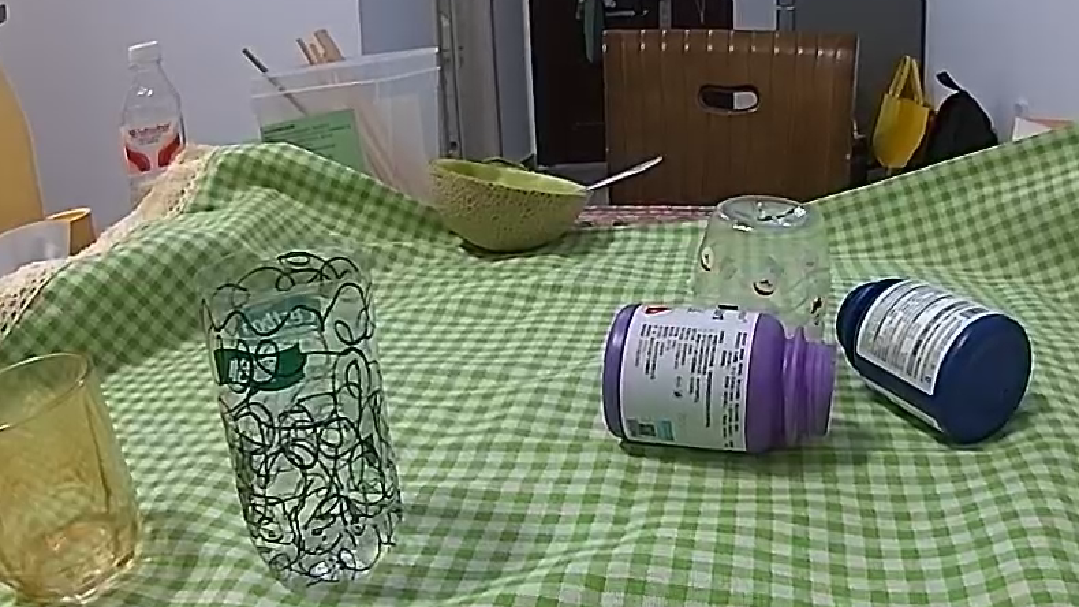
Question: Rotate the picture 90 degrees clockwise: which edge, bottom or top, is the yellow cup now closer to?
Answer: top

Question: Told to pick the object farther right in the photo, which should the robot choose: the yellow cup or the blue bottle at pixel (955, 362)?
Answer: the blue bottle

Question: Which edge should a side-to-side scan start from, left or right, if the blue bottle at pixel (955, 362) is meant to come after the purple bottle at pixel (712, 380)?
Answer: left

